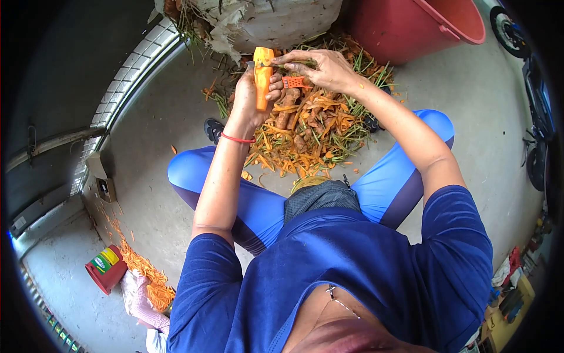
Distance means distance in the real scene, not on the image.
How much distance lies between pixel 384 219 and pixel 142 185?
1.35m

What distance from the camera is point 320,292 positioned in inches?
6.74

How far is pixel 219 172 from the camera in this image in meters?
0.30

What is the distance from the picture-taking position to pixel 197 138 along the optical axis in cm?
83.9

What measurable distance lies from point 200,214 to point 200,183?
0.204 ft

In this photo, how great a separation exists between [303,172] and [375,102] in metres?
0.60

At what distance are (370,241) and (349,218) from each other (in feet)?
0.48

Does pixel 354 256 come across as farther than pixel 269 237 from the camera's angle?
No

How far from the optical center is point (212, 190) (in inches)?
11.85

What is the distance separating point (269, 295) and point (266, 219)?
26.4cm

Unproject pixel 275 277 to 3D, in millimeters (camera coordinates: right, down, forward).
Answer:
(-9, 120, 194)

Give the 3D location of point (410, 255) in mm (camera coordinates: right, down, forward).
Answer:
(148, 91, 156)

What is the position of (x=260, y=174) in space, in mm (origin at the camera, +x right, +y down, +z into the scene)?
(-110, -14, 864)

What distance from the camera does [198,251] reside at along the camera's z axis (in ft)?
0.76

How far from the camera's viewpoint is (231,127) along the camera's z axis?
0.937 feet

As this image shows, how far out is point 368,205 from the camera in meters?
0.41

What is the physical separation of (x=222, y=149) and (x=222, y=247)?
0.16 m

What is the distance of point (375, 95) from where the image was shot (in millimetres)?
254

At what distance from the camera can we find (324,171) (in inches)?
32.72
